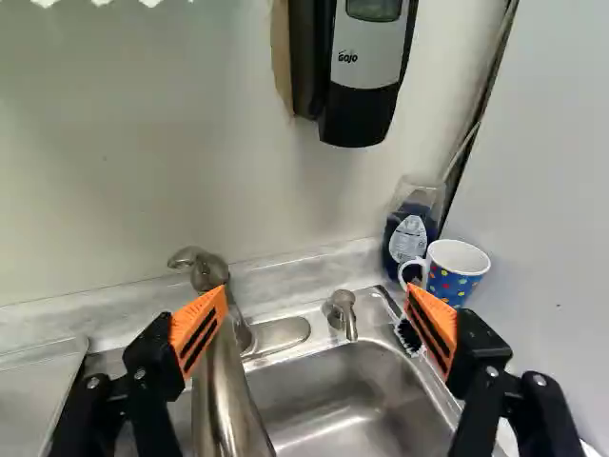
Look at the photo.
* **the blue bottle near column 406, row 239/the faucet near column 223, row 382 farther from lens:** blue bottle
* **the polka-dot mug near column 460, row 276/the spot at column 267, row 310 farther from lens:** spot at column 267, row 310
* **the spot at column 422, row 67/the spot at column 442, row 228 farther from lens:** spot at column 442, row 228
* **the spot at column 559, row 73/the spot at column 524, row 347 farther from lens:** spot at column 524, row 347
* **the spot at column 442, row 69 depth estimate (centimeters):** 33
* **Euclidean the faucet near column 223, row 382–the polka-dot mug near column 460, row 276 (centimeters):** 33
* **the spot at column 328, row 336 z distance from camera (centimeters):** 41
